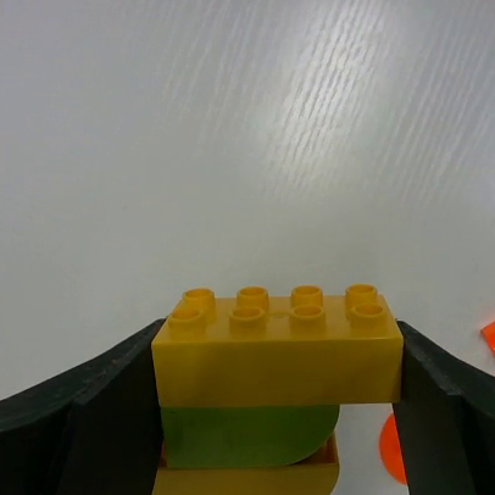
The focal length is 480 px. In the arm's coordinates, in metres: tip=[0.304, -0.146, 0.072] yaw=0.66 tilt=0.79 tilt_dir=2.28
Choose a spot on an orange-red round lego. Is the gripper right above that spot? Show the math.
Orange-red round lego: at (388, 441)
Where the gripper would land: (280, 332)
Error right in the image ≈ 0.043 m
Error up in the image ≈ -0.067 m
Image right, in the arm's axes = (cos(yaw), sin(yaw)) = (cos(0.66), sin(0.66)) = (0.790, 0.613)
Image up, in the arm's axes = (-sin(yaw), cos(yaw)) = (-0.613, 0.790)
Move = error right · image right + error up · image up = 0.043 · (0.790, 0.613) + (-0.067) · (-0.613, 0.790) = (0.075, -0.027) m
New position = tip + move = (0.304, -0.146) + (0.075, -0.027) = (0.379, -0.173) m
Length of the move = √(0.075² + (-0.027)²) = 0.080 m
Lined up (within 0.02 m)? 0.080 ≥ 0.02, so no
